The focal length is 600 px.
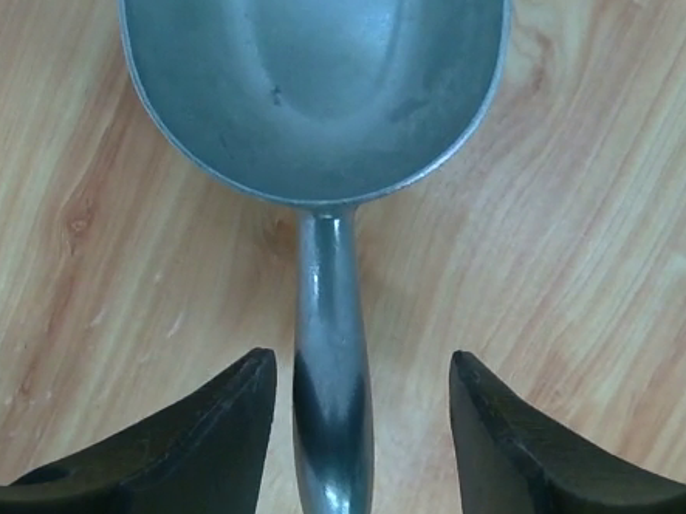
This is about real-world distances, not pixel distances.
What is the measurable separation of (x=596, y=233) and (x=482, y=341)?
1.87 inches

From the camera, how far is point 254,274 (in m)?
0.179

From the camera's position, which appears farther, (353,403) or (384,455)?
(384,455)

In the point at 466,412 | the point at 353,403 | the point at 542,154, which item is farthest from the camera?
the point at 542,154

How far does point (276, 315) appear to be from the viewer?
0.593ft

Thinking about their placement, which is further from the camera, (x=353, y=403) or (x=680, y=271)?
(x=680, y=271)

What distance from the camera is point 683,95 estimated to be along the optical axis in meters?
0.169

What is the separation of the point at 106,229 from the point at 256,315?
4.9 centimetres

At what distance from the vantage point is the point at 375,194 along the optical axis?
131mm

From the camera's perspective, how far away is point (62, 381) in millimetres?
185

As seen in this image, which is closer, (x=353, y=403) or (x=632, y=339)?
(x=353, y=403)

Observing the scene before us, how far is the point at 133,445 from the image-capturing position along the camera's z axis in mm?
90

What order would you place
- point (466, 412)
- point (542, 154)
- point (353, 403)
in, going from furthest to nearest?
point (542, 154)
point (353, 403)
point (466, 412)

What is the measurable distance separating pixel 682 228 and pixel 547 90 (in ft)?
0.196

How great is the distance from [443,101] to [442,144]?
1.5 cm

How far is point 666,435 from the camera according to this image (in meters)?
0.189

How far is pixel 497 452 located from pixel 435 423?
0.104m

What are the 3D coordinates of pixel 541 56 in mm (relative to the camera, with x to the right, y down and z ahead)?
(55, -56, 167)

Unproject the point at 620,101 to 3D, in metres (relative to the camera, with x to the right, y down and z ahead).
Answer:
(0.079, -0.045, 0.169)

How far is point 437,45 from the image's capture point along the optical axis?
0.149 metres

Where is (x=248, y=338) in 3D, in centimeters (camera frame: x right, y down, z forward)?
(-2.8, 2.5, 18.2)

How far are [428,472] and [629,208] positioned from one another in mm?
104

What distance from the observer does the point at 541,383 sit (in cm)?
18.5
